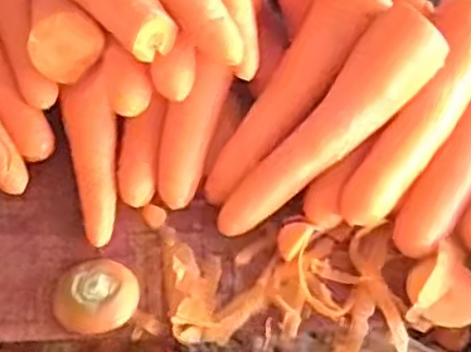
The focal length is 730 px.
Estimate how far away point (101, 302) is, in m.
0.49
